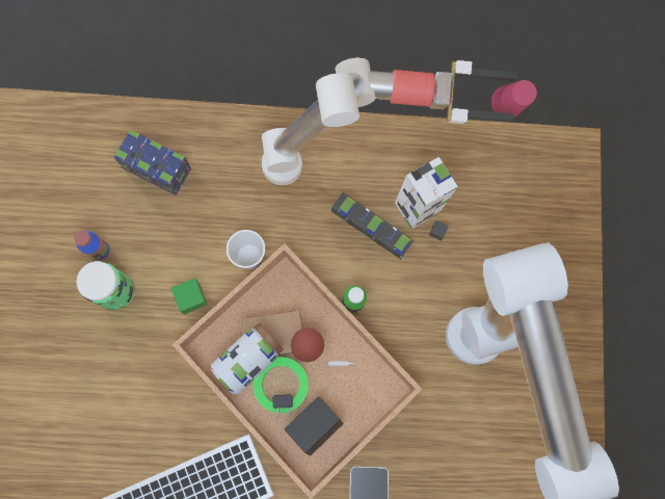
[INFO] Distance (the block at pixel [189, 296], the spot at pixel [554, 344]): 0.73 metres
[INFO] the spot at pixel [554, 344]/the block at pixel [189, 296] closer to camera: The spot at pixel [554, 344]
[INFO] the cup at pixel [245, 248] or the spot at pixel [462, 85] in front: The cup at pixel [245, 248]
